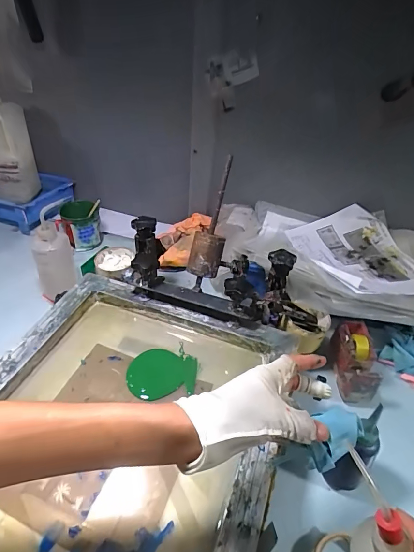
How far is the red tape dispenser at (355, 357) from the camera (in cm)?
62.1
